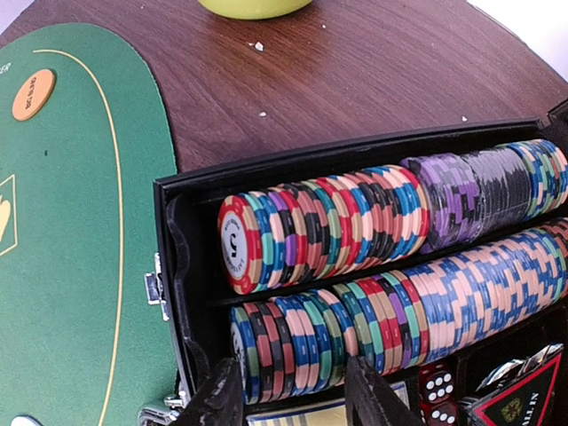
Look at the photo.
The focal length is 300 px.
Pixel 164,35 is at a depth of 0.183 m.
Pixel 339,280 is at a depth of 0.114 m.
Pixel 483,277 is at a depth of 0.094 m.
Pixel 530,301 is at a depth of 0.090 m.
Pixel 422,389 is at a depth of 0.104 m.
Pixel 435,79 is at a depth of 0.166 m.
